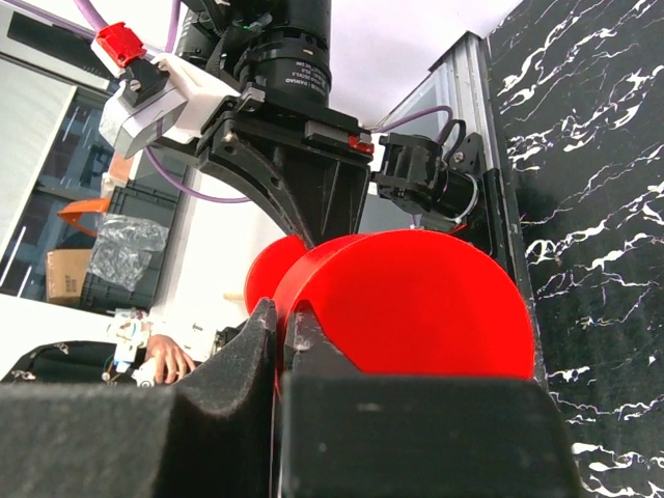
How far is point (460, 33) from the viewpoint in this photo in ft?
2.393

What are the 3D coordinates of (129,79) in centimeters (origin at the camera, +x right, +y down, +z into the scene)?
(-10.4, -8.7, 22.4)

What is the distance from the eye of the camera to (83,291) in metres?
2.132

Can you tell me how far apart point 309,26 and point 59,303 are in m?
2.363

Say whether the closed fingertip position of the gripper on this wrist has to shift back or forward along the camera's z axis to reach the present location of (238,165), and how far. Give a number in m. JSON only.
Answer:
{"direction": "forward", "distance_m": 0.120}

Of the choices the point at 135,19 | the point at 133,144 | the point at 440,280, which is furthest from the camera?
the point at 135,19

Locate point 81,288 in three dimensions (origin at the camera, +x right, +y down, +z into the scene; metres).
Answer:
(-1.278, 0.203, 2.218)

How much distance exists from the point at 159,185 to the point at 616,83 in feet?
7.814

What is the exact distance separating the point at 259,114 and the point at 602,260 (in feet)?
1.154

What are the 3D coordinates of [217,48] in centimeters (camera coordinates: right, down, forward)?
(-7.8, -13.7, 30.3)

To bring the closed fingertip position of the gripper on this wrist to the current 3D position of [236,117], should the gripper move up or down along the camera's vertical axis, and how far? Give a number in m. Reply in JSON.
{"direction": "up", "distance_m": 0.093}

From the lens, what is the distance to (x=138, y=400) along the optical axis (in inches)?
1.29

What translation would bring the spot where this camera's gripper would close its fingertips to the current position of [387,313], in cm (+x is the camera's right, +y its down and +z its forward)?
(3.4, 0.3, 0.5)

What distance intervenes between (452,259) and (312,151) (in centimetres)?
15.0

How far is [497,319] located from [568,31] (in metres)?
0.539

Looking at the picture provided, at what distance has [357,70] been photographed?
80.6 centimetres

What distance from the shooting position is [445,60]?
77.3 centimetres

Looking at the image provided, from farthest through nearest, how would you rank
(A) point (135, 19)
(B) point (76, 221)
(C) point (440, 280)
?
(B) point (76, 221) > (A) point (135, 19) > (C) point (440, 280)

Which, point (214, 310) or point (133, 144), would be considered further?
point (214, 310)

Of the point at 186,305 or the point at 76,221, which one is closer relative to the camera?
the point at 186,305

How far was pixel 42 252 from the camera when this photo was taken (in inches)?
98.89

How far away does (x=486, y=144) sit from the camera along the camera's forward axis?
2.033 ft

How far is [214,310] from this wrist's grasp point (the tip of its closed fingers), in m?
2.244

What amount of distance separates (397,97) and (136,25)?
0.471 meters

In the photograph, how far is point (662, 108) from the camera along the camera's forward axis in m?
0.422

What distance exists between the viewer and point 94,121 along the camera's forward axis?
9.353 feet

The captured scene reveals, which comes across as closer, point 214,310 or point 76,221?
point 214,310
